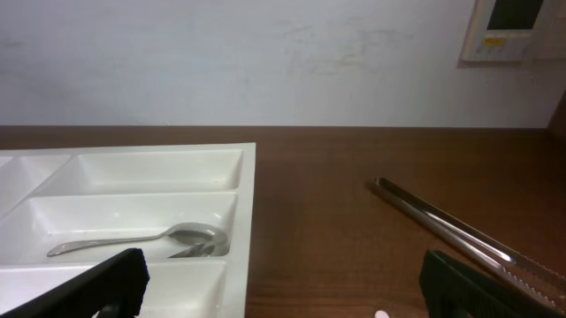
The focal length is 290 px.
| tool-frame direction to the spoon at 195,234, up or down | down |
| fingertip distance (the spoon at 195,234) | 0.260 m |
